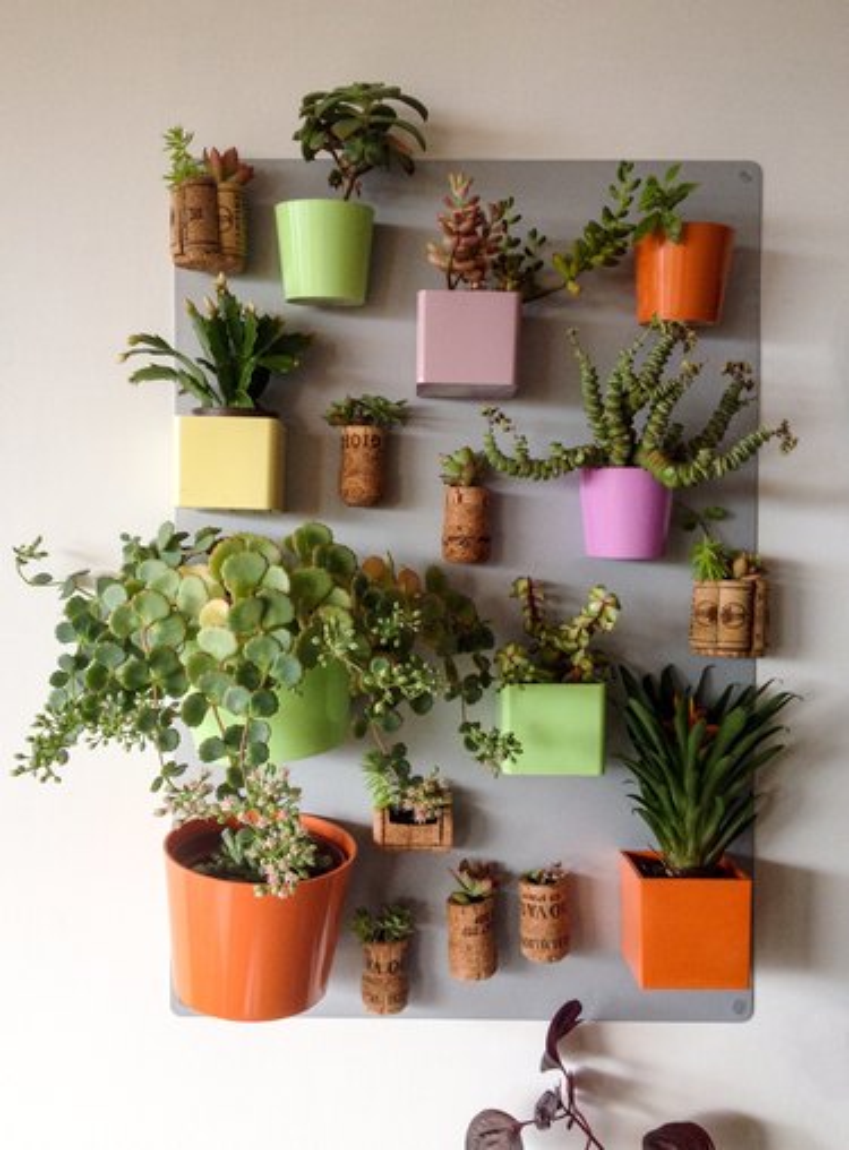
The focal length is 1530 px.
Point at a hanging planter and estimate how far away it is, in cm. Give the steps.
Pixel: (345, 220)
Edge pixels: (309, 302), (374, 84)
Span in the image = sqrt((374 - 309)**2 + (302 - 84)**2) = 227 px
True span ~ 12.0 cm
Distance from the camera = focal length * true span / span in the image = 1530 * 12.0 / 227 = 80.9 cm
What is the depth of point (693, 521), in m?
0.84
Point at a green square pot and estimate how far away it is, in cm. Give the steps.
Pixel: (555, 727)
Edge pixels: (501, 709), (603, 743)
Span in the image = sqrt((603 - 501)**2 + (743 - 709)**2) = 108 px
True span ~ 5.7 cm
Distance from the camera = focal length * true span / span in the image = 1530 * 5.7 / 108 = 80.8 cm
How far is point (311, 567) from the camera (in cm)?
76.1
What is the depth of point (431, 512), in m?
0.85
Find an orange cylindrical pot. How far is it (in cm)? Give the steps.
Pixel: (252, 931)
Edge pixels: (173, 936), (338, 927)
Span in the image = sqrt((338 - 173)**2 + (936 - 927)**2) = 165 px
True span ~ 8.4 cm
Distance from the camera = focal length * true span / span in the image = 1530 * 8.4 / 165 = 77.9 cm
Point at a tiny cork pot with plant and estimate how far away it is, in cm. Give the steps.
Pixel: (365, 444)
Edge pixels: (358, 505), (367, 395)
Span in the image = sqrt((367 - 358)**2 + (505 - 395)**2) = 110 px
True span ~ 6.0 cm
Distance from the camera = focal length * true span / span in the image = 1530 * 6.0 / 110 = 83.5 cm
